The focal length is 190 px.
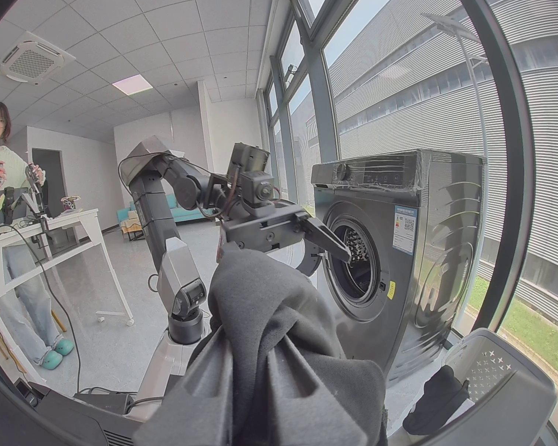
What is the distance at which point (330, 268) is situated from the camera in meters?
0.867

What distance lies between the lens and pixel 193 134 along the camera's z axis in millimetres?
4231

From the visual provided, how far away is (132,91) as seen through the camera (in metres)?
2.610

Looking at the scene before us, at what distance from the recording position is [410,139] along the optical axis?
0.896 meters

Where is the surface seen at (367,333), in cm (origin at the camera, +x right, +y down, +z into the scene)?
(31.8, 38.0, 59.1)

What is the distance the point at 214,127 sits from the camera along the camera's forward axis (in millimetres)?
4267

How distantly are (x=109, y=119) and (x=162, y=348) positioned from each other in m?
5.677

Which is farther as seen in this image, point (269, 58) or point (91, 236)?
point (269, 58)

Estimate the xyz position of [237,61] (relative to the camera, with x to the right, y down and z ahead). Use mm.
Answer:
(-633, -2858, 2718)

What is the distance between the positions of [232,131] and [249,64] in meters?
1.766

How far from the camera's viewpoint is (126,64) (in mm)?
1847

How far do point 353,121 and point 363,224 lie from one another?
1.184m

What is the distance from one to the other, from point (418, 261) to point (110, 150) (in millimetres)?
6914

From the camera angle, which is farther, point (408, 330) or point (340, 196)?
point (340, 196)

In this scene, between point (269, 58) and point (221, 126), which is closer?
point (269, 58)

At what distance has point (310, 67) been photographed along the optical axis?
1512 mm

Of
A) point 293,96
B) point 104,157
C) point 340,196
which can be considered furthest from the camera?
point 104,157

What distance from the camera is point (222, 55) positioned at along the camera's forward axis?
2.429 metres

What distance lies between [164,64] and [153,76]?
0.428m

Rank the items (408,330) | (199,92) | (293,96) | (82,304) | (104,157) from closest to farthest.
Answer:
(408,330) < (82,304) < (293,96) < (199,92) < (104,157)

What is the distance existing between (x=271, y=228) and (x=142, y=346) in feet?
3.849

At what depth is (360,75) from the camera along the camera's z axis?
1.137 meters

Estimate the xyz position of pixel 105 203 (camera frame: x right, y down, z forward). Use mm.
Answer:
(-4843, -560, 4064)
